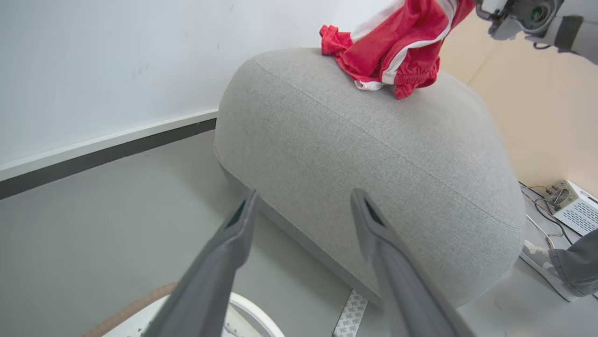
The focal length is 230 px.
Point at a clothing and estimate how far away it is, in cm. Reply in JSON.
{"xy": [397, 42], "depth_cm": 33.6}
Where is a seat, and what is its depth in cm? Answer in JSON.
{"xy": [364, 164], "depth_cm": 32.4}
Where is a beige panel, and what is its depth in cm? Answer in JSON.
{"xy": [537, 117], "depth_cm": 115.0}
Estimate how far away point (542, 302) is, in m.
0.68
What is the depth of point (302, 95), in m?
0.35
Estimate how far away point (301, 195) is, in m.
0.39
